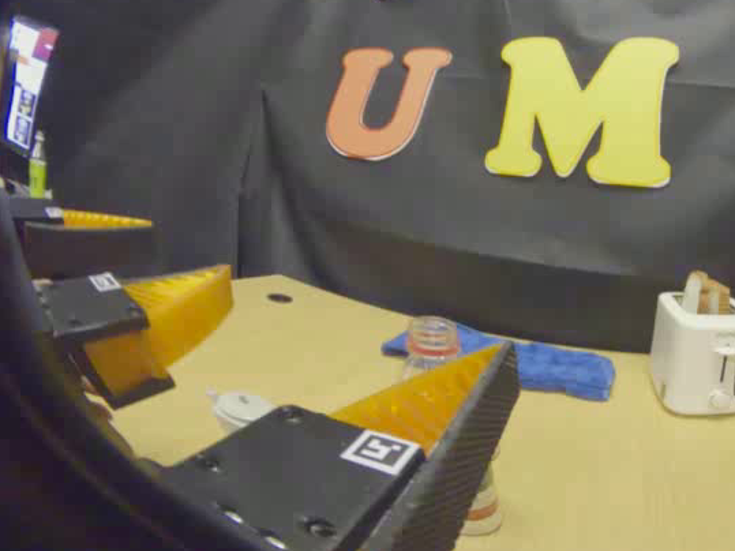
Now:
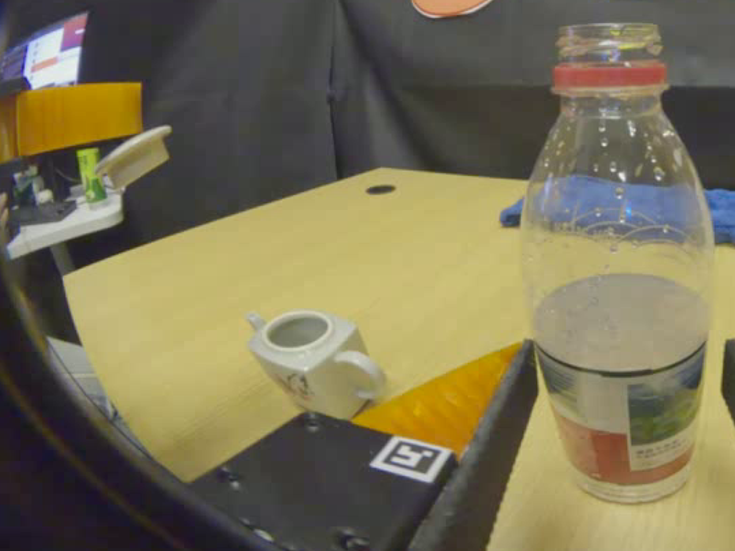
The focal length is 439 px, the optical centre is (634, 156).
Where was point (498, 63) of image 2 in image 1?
[392, 211]
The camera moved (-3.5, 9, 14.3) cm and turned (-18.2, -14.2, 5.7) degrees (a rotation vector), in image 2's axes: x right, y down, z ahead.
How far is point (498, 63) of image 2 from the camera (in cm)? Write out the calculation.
Same point in image 1: (392, 211)
Lens distortion: too large to triangulate
Estimated depth ≈ 78.2 cm
